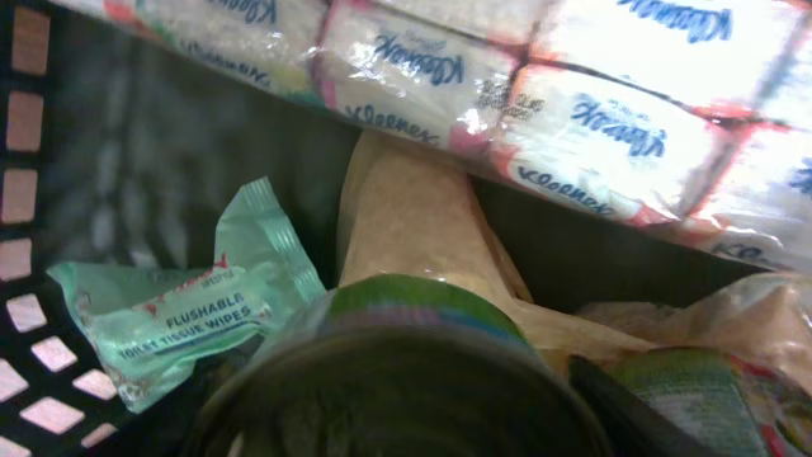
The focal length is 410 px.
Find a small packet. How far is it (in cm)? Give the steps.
Pixel: (602, 146)
Opposite edges: (505, 113), (701, 182)
Span in the image = √((701 − 505)² + (182 − 113)²) = 208 px
Physical span ≈ 5.0 cm
Depth = focal length × physical span ÷ span in the image = 410 × 5.0 ÷ 208 = 9.9 cm
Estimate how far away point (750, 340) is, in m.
0.128
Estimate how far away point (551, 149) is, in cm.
10.7
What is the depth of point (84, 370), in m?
0.209
